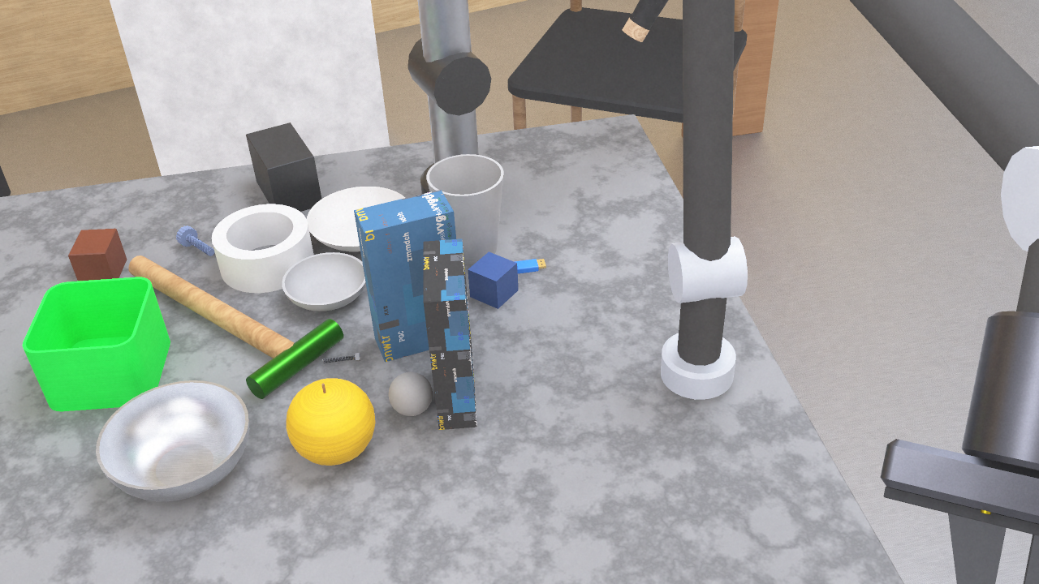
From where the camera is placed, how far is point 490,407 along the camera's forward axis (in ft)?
3.386

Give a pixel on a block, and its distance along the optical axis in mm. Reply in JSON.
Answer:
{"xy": [97, 255], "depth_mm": 1179}

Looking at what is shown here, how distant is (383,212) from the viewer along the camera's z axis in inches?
39.68

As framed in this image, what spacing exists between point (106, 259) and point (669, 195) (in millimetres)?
671

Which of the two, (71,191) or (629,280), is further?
(71,191)

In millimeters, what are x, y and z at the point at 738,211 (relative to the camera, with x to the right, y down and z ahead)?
(544, -201, 2606)

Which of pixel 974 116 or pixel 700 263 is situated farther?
pixel 700 263

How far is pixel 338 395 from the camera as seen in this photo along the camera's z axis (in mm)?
948

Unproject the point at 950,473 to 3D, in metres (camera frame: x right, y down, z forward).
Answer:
(0.217, 0.091, 0.527)

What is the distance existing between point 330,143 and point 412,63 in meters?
1.450

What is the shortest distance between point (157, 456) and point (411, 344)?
0.269 meters

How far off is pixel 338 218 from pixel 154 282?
0.231m

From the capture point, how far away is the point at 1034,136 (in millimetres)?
549

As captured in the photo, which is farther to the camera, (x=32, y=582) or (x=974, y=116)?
(x=32, y=582)

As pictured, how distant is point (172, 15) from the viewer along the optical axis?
234.5 cm

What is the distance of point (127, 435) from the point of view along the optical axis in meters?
0.985

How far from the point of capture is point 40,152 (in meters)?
2.955

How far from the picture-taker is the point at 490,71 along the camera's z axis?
10.627ft
